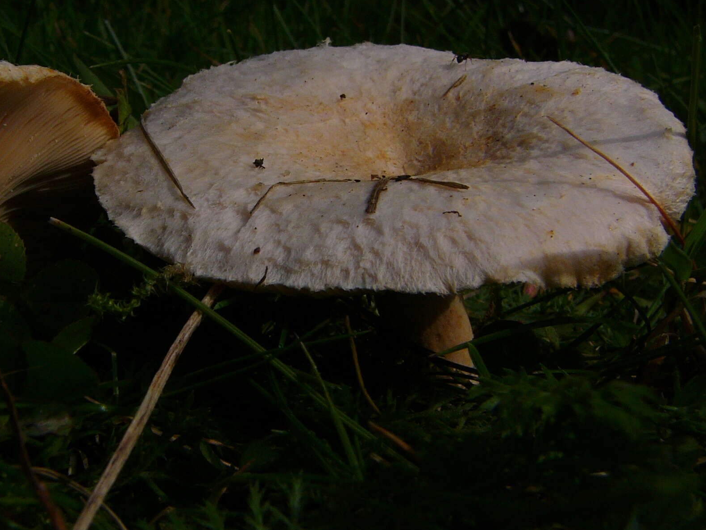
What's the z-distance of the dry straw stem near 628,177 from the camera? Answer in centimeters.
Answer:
13.0
